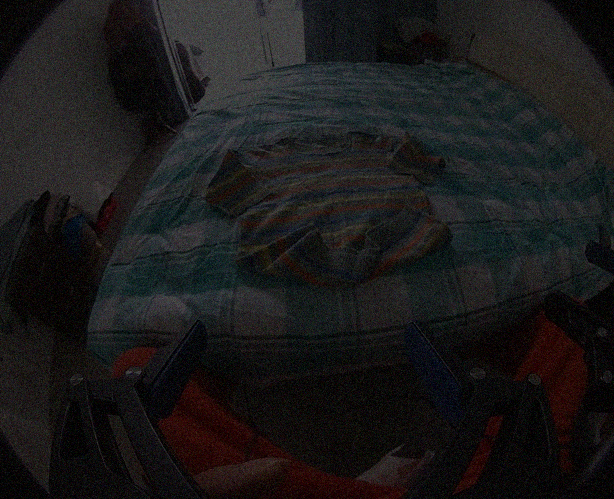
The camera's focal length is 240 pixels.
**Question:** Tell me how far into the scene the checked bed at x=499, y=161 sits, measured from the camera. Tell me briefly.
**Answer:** 52.2 centimetres, roughly.

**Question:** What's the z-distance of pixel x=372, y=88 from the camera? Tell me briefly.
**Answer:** About 88.9 centimetres from the camera.

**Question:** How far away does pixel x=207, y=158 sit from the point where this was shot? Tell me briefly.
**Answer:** Roughly 58.5 centimetres from the viewpoint.

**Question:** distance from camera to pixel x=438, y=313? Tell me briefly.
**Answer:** 30.4 centimetres or so.

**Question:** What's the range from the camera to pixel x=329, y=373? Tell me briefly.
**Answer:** 34.8 centimetres or so.

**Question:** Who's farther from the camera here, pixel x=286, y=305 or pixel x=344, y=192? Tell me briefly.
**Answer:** Pixel x=344, y=192 lies farther out.

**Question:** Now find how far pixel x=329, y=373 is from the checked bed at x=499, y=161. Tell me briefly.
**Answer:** Looks like 77.9 centimetres.

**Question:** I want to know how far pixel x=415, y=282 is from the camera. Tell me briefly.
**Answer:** 32.9 centimetres, roughly.

